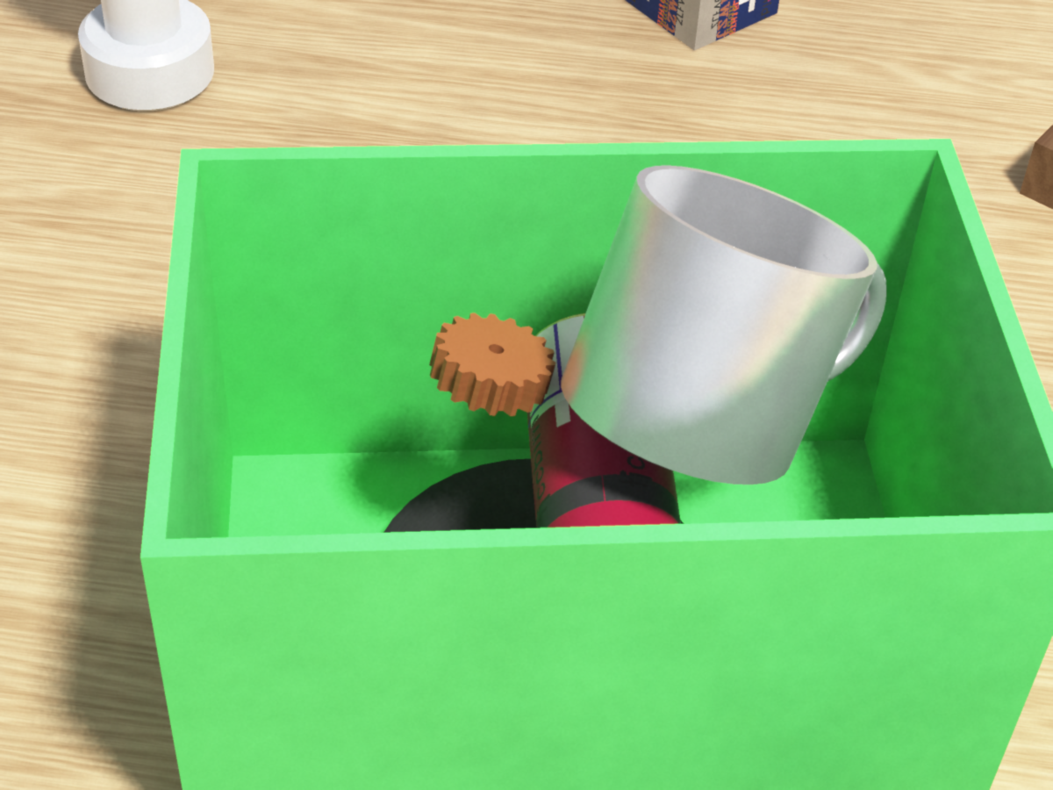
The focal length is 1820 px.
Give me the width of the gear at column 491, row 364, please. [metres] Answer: 0.045 metres
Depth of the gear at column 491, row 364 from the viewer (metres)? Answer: 0.669 metres
